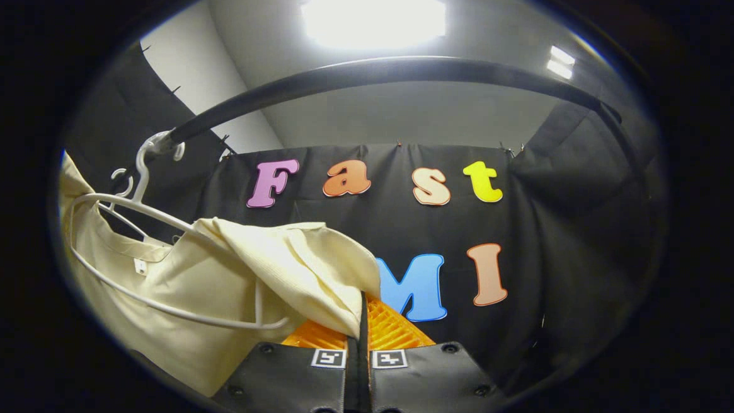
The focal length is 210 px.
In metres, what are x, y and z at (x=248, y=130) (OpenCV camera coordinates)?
(-1.438, -1.054, 2.000)

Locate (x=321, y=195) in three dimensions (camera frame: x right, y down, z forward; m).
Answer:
(-0.205, -0.057, 0.883)

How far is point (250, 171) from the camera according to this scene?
1013 mm

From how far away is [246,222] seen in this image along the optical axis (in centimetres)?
81.3

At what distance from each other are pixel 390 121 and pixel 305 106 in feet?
3.564

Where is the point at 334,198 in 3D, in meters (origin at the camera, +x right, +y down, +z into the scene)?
(-0.138, -0.037, 0.863)

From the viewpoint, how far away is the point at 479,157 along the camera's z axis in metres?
0.949

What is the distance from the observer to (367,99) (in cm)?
204.3

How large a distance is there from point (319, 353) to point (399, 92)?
2.441 metres

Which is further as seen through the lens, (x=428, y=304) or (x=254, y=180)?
(x=254, y=180)

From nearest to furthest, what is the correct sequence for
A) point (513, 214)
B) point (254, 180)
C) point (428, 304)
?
point (428, 304) → point (513, 214) → point (254, 180)

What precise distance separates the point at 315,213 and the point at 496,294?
801 millimetres

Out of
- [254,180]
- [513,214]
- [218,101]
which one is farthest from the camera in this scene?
[218,101]

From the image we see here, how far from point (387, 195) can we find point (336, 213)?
0.231 metres

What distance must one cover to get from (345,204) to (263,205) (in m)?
0.399

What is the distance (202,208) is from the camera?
0.841 metres

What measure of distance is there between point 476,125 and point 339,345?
282.7cm

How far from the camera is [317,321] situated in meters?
0.089

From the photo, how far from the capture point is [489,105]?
6.015 ft

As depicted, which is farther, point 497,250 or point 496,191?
point 496,191

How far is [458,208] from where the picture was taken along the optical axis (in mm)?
778

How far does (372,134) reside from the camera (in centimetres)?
252.4
